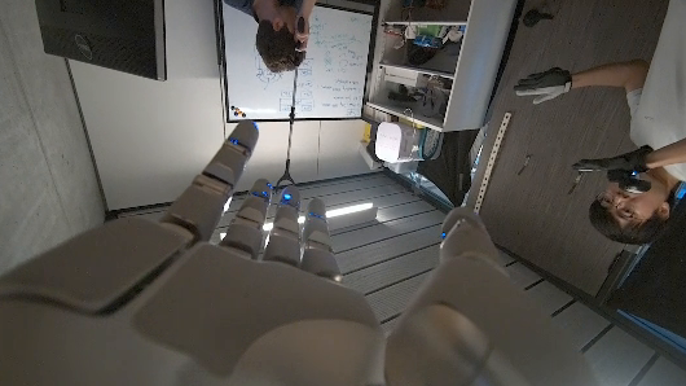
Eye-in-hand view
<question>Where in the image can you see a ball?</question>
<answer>I can't tell, because I don't see any ball.</answer>
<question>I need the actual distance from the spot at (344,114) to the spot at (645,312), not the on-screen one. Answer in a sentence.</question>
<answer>They're about 228cm apart.</answer>
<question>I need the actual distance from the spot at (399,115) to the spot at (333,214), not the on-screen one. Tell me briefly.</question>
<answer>92cm</answer>
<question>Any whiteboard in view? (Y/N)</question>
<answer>Y</answer>
